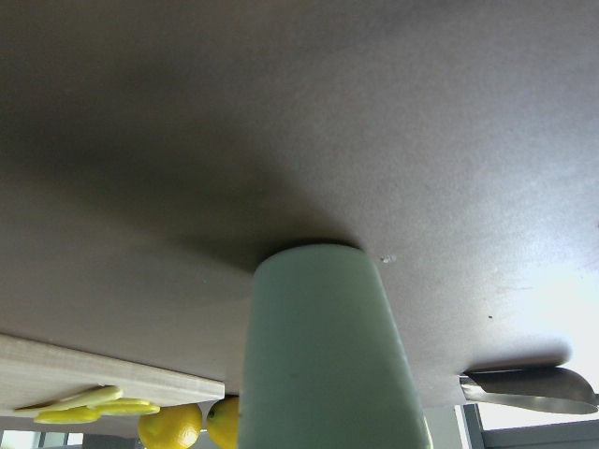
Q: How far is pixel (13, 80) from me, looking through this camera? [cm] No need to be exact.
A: 10 cm
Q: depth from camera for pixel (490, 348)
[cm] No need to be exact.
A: 40 cm
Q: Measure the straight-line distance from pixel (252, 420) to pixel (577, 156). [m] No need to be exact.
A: 0.14 m
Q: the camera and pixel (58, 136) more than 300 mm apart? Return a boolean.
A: false
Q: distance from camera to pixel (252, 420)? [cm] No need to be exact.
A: 15 cm
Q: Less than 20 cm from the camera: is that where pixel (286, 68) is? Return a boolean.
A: true
